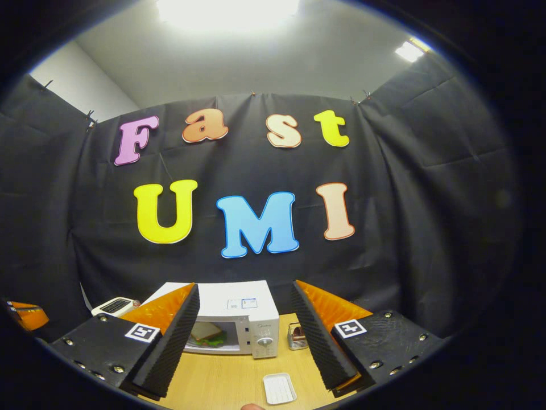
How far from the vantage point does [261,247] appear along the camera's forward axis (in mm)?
754

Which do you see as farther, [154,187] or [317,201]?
[317,201]

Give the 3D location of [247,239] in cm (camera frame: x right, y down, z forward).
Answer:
(-10.4, 16.5, 74.5)

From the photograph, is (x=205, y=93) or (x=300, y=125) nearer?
(x=300, y=125)

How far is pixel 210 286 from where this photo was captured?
0.566 meters

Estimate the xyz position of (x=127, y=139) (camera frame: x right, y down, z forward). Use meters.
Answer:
(-0.738, -0.408, 0.661)

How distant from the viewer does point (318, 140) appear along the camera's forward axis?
90.2 centimetres

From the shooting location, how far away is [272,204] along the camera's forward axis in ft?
2.596

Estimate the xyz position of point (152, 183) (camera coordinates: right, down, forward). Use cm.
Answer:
(-53.8, -11.8, 68.0)

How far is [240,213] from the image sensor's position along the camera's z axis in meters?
0.756

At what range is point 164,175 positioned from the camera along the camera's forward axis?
69.9 centimetres

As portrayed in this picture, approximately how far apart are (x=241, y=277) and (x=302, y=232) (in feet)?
1.152

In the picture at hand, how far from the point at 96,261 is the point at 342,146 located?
1.461 m

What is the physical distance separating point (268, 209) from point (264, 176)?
0.544 feet

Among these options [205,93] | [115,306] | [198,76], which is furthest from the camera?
[205,93]

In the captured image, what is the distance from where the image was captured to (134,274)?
58.7 centimetres

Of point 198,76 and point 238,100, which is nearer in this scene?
point 238,100

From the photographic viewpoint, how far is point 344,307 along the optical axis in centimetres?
9.6

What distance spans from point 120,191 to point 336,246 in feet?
3.561

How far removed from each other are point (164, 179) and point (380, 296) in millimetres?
1332

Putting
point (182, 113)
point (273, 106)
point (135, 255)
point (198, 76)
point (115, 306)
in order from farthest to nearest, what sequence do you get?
point (198, 76) > point (273, 106) > point (182, 113) > point (135, 255) > point (115, 306)

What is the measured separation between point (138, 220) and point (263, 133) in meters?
0.756

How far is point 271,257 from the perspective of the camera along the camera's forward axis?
75.5cm
